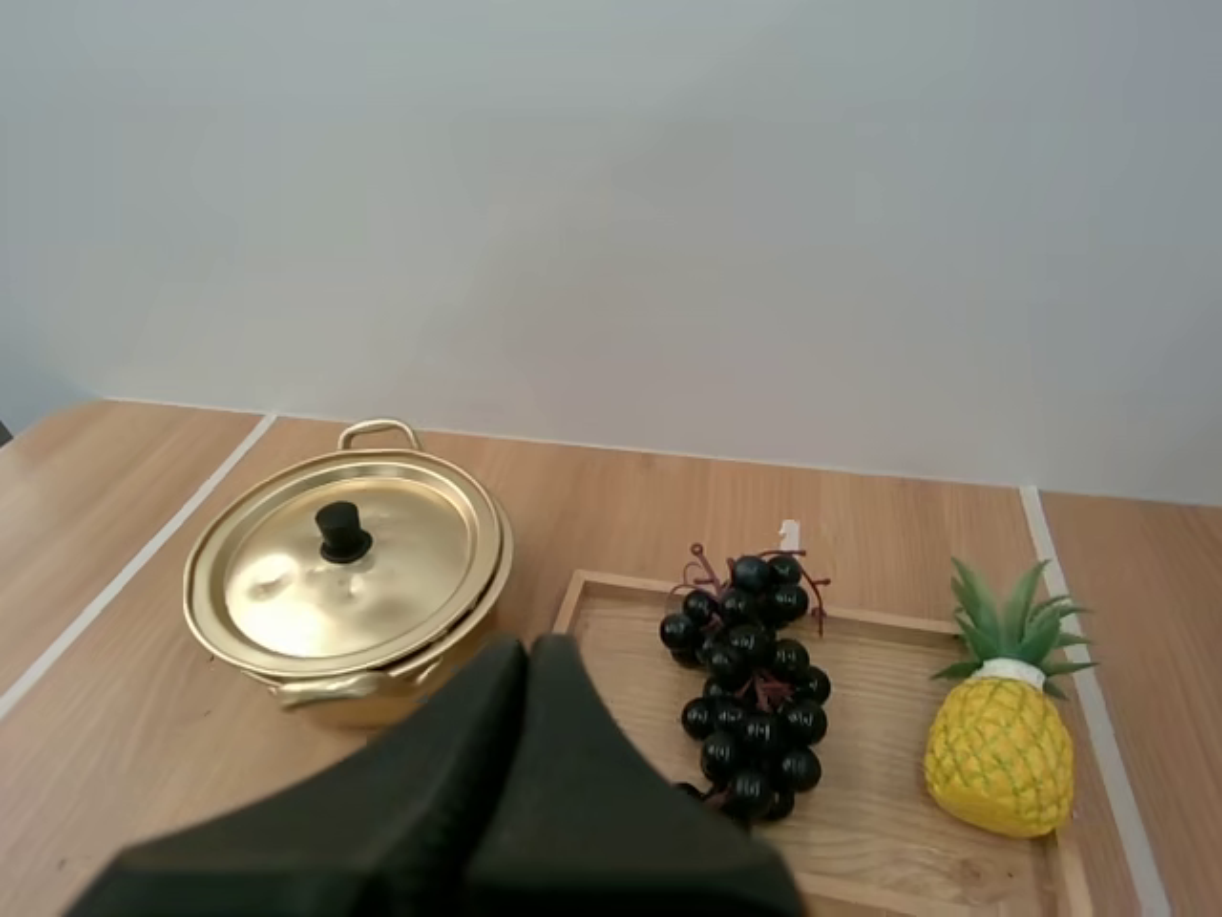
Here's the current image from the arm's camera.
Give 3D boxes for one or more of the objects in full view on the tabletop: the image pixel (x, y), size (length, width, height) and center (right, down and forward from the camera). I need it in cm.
- gold metal pot: [352, 581], [30.1, 16.5, 10.1], [-17.5, 3.9, 46.5] cm

